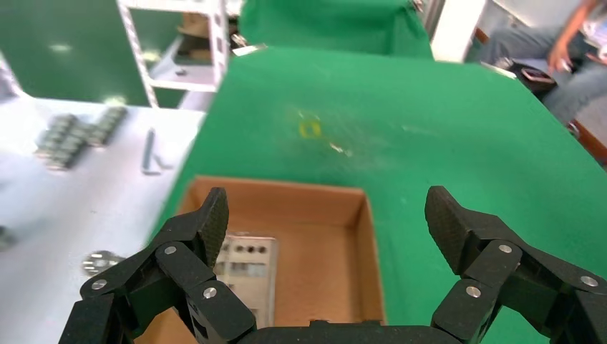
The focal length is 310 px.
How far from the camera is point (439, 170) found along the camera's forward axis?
419 millimetres

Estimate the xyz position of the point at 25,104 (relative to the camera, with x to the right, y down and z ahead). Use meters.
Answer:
(-0.596, -0.151, 0.660)

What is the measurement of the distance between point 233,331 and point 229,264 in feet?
0.752

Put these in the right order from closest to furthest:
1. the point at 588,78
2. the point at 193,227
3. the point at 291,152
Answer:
the point at 193,227, the point at 291,152, the point at 588,78

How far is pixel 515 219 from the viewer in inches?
14.45

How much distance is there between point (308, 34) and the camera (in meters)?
1.092

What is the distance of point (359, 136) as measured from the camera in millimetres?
458

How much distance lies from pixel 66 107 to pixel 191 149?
1.479 ft

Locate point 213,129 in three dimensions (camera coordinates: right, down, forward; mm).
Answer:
(-130, -67, 447)

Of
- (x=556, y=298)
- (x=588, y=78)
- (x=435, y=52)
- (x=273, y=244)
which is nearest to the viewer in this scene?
(x=556, y=298)

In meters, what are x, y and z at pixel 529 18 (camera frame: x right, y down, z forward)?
(1.948, -1.358, 2.670)

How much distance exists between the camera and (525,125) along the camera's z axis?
0.513 m

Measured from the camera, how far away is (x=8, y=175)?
1.673ft

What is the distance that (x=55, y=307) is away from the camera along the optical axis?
368 millimetres

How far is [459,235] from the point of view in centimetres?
12.4

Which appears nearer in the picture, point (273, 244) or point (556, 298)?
point (556, 298)

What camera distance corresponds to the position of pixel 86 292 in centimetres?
8.9

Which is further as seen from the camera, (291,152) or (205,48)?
(205,48)

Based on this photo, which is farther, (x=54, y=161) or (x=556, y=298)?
(x=54, y=161)

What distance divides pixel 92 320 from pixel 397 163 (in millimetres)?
391

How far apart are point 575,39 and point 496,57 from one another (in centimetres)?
35.2

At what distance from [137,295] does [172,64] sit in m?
1.657

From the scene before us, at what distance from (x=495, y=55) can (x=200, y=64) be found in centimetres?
167.7
